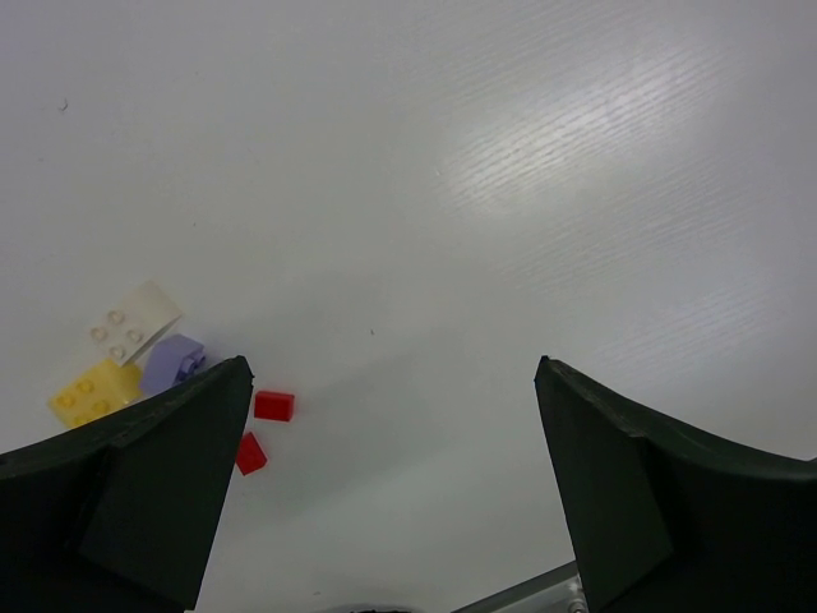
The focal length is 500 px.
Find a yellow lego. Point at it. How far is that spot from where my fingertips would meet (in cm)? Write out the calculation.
Where the fingertips would meet: pixel (390, 369), depth ≈ 14.9 cm
Yellow lego: pixel (106, 388), depth ≈ 31.7 cm
Forward = object depth − fingertip depth = 31.7 − 14.9 = 16.8 cm
Right of the fingertips ≈ -19.0 cm
Down from the fingertips ≈ 3.4 cm
Distance = √(forward² + right² + down²) = √(16.8² + (-19.0)² + 3.4²) = 25.6 cm
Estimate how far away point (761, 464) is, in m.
0.068
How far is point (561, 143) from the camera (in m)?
0.311
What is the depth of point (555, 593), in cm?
35.1
